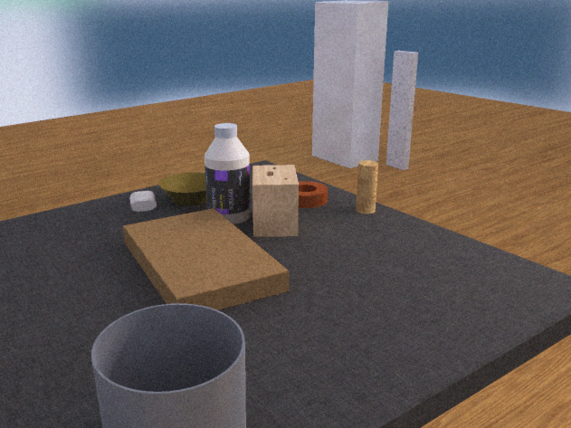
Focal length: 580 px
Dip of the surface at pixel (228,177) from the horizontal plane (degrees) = 90
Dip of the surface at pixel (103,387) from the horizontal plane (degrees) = 89
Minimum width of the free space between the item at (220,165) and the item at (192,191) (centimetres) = 1.2
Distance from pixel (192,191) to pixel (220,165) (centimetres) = 15.6
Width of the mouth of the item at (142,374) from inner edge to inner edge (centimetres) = 9.8
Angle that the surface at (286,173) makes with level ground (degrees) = 0
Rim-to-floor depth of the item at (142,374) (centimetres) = 8.2
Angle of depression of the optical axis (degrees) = 22
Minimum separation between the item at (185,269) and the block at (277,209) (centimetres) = 2.9
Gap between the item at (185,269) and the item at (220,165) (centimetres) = 0.6
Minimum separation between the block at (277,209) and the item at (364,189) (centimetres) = 8.8
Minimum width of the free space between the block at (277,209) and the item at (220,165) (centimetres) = 0.4
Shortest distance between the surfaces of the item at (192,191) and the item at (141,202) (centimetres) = 1.5
